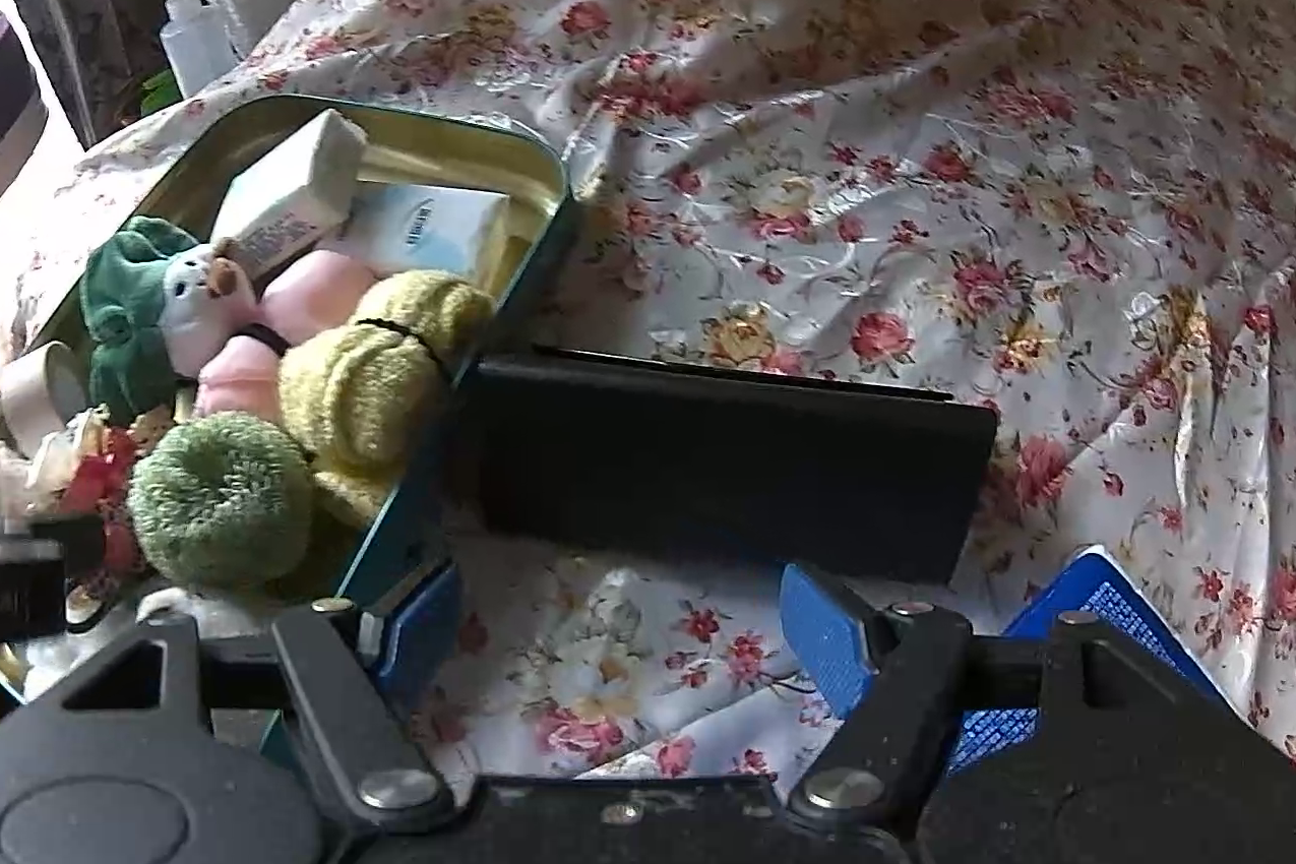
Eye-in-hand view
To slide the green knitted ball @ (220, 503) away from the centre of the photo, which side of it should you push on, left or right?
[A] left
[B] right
[B]
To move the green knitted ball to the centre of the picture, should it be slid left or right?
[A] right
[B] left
[A]
